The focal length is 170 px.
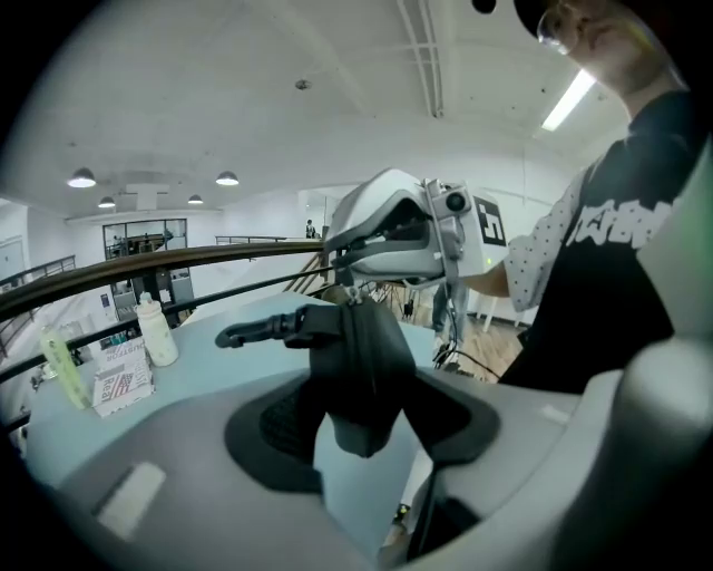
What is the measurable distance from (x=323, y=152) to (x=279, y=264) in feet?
8.578

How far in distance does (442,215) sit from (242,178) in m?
6.186

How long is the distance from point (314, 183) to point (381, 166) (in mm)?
1557

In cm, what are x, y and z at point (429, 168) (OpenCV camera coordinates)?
(119.2, -204.2, 249.2)

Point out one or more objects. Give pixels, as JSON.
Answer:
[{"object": "black clip", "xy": [259, 331]}, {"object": "black glasses case", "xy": [362, 358]}]

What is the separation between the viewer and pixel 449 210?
14.4cm

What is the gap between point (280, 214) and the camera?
4313 mm

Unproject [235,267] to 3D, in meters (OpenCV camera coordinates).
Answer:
(-4.575, -0.644, 5.237)

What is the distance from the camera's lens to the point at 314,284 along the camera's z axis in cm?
364.5

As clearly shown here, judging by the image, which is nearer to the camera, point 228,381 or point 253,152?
point 228,381

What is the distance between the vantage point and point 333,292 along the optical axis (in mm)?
1387

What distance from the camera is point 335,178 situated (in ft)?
10.399

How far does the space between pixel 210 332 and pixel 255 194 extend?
526.2 centimetres

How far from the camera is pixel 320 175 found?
3.266m

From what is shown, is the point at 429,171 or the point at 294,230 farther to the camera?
the point at 294,230

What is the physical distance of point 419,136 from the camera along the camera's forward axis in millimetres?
2346

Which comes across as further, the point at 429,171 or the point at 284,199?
the point at 284,199

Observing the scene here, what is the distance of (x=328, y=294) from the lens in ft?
4.428
